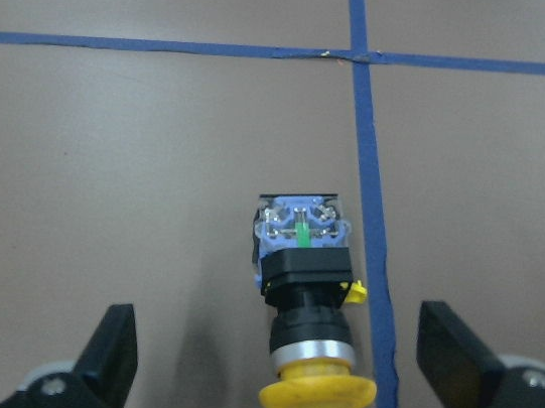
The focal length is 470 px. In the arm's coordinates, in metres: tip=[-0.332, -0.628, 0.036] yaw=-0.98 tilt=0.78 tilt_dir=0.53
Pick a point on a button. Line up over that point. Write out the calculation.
Button: at (305, 286)
Going straight down, the gripper lands at: (274, 323)
Error right in the image ≈ 0.012 m
Error up in the image ≈ 0.012 m
Image right, in the arm's axes = (cos(yaw), sin(yaw)) = (cos(-0.98), sin(-0.98)) = (0.557, -0.830)
Image up, in the arm's axes = (-sin(yaw), cos(yaw)) = (0.830, 0.557)
Move = error right * image right + error up * image up = 0.012 * (0.557, -0.830) + 0.012 * (0.830, 0.557) = (0.017, -0.003) m
Target = tip + move = (-0.332, -0.628) + (0.017, -0.003) = (-0.315, -0.631) m
Length of the move = sqrt(0.017^2 + (-0.003)^2) = 0.017 m
Already lined up (within 0.02 m)? 0.017 < 0.02, so yes
